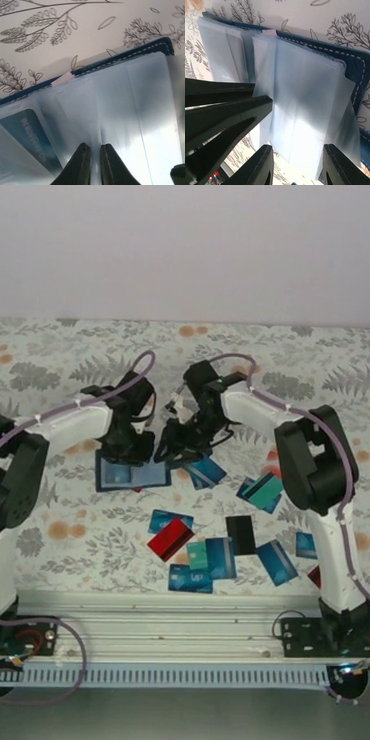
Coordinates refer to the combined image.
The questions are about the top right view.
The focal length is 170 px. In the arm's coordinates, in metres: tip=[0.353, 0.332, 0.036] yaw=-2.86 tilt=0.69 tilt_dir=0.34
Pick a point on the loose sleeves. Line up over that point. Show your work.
Loose sleeves: at (306, 96)
Spot straight below the gripper: (318, 136)
Offset right in the image ≈ -0.009 m
Offset up in the image ≈ 0.027 m
Image right, in the arm's axes = (cos(yaw), sin(yaw)) = (cos(-2.86), sin(-2.86)) = (-0.961, -0.278)
Image up, in the arm's axes = (-sin(yaw), cos(yaw)) = (0.278, -0.961)
Move = offset right · image right + offset up · image up = -0.009 · (-0.961, -0.278) + 0.027 · (0.278, -0.961) = (0.016, -0.023) m
New position = tip + move = (0.353, 0.332) + (0.016, -0.023) = (0.369, 0.309) m
Length of the move = √(0.016² + (-0.023)²) = 0.028 m
Lined up to begin with (within 0.02 m)? 0.028 ≥ 0.02, so no
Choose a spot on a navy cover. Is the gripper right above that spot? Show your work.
Navy cover: at (360, 73)
Spot straight below the gripper: (318, 136)
Offset right in the image ≈ 0.019 m
Offset up in the image ≈ 0.045 m
Image right, in the arm's axes = (cos(yaw), sin(yaw)) = (cos(-2.86), sin(-2.86)) = (-0.961, -0.278)
Image up, in the arm's axes = (-sin(yaw), cos(yaw)) = (0.278, -0.961)
Move = offset right · image right + offset up · image up = 0.019 · (-0.961, -0.278) + 0.045 · (0.278, -0.961) = (-0.006, -0.049) m
New position = tip + move = (0.353, 0.332) + (-0.006, -0.049) = (0.347, 0.283) m
Length of the move = √((-0.006)² + (-0.049)²) = 0.049 m
Lined up (within 0.02 m)? 0.049 ≥ 0.02, so no
